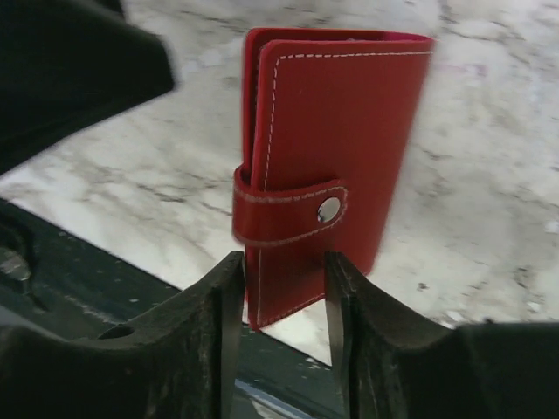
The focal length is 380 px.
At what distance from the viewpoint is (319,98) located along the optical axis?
0.350ft

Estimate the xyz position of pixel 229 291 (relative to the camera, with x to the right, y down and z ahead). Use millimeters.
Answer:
(-15, 24, 113)

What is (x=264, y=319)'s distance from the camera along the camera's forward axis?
0.479 feet

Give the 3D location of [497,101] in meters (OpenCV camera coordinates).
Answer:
(0.084, -0.042, 0.140)

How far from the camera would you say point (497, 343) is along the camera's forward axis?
32 millimetres

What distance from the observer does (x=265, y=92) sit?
0.313 feet

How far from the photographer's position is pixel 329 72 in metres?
0.104

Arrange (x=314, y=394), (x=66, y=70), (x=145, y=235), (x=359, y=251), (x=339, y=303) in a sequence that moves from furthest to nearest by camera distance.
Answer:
(x=314, y=394)
(x=145, y=235)
(x=359, y=251)
(x=339, y=303)
(x=66, y=70)

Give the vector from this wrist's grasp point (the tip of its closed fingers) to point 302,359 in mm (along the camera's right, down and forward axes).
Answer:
(13, 82, 104)

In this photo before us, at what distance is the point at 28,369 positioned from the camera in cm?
3.7

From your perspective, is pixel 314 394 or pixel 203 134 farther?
pixel 314 394

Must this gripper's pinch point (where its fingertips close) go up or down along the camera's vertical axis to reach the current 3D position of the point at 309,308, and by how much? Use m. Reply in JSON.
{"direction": "down", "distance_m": 0.041}

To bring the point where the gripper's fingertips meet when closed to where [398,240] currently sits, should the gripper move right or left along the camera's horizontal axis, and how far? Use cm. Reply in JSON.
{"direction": "right", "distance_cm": 5.7}

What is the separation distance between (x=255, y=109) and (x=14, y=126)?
54mm

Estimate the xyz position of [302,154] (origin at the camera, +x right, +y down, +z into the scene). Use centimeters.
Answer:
(0.7, -1.7, 11.4)

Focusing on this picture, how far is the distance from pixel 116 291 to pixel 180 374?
241mm

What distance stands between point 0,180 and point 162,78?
232 mm

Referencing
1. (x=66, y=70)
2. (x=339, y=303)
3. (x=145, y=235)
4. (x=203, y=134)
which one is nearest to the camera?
(x=66, y=70)

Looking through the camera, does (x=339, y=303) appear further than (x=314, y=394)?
No

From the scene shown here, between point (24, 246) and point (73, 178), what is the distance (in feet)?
0.290

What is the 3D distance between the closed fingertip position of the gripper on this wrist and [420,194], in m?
0.070

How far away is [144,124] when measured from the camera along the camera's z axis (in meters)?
0.202

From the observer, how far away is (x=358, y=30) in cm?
13.6

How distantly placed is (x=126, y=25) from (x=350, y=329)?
0.083 meters

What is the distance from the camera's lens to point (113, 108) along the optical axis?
0.092 metres

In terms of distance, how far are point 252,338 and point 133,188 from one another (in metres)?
0.125

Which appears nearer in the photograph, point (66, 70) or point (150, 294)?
point (66, 70)
